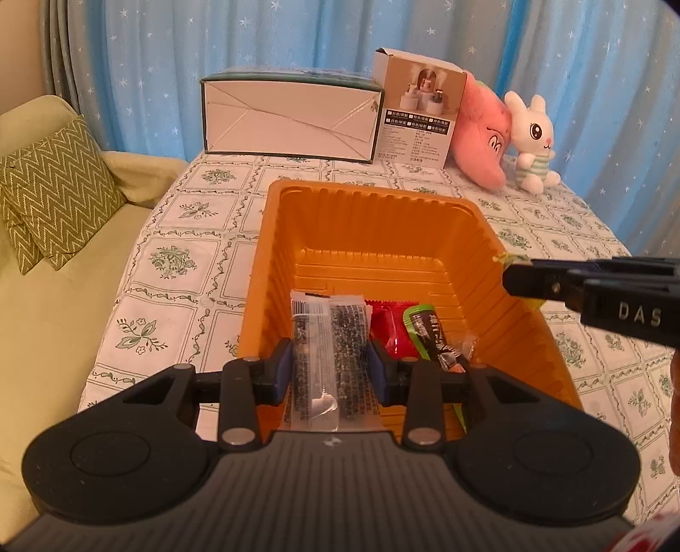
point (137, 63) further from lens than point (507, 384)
Yes
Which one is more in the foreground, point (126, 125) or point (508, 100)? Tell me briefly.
Looks like point (508, 100).
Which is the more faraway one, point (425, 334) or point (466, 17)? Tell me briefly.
The farther one is point (466, 17).
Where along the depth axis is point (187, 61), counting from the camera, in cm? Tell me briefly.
Looks like 71.7 centimeters.
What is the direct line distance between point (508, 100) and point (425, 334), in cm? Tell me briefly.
Straight line: 48.6 centimeters.
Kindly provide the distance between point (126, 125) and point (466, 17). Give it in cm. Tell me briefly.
About 111.4 centimeters apart.
